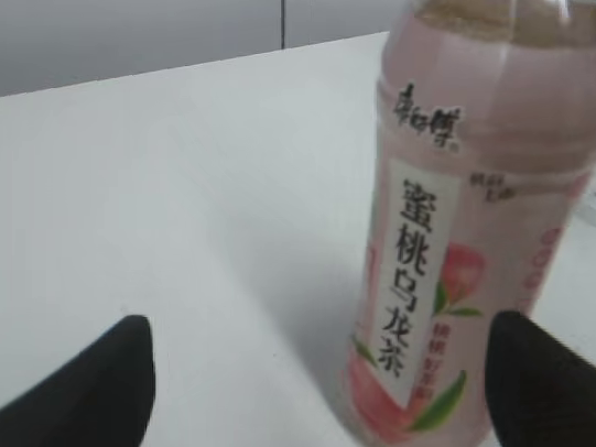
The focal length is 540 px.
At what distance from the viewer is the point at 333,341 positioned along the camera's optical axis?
246mm

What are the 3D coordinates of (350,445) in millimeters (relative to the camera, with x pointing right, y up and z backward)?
(20, -83, -209)

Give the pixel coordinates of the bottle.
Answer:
(436,277)

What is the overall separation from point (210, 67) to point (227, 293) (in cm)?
28.0

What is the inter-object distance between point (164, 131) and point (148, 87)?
7.7cm

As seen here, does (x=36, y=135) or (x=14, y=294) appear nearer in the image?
(x=14, y=294)

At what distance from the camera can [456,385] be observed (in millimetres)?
170

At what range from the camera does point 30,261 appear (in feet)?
0.912

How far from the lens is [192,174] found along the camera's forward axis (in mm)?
346

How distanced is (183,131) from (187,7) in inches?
8.60

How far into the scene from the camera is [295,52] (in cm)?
52.2

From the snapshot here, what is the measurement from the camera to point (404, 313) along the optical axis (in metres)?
0.159

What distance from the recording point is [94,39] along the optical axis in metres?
0.517

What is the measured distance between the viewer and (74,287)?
265 millimetres

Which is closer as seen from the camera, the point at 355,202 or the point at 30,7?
the point at 355,202

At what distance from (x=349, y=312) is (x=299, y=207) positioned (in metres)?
0.084

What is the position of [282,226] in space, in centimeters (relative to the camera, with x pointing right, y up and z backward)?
(-0.9, -0.2, -30.8)

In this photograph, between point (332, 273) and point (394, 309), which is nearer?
point (394, 309)
